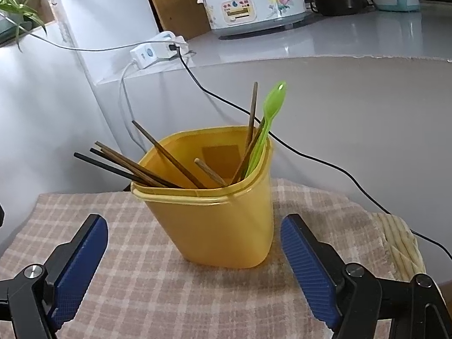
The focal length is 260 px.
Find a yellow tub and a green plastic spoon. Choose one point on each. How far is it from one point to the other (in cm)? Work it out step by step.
Yellow tub: pixel (221, 226), depth ≈ 24.1 cm
Green plastic spoon: pixel (274, 100), depth ≈ 21.9 cm
Gap across the image ≈ 12.3 cm
Depth gap = 24.1 - 21.9 = 2.2 cm
Total distance = √(gap across the image² + depth gap²) = √(12.3² + 2.2²) = 12.5 cm
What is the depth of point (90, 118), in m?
0.66
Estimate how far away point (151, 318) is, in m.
0.26
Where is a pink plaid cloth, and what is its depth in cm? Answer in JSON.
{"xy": [169, 337], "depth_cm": 23.2}
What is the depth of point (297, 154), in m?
0.41
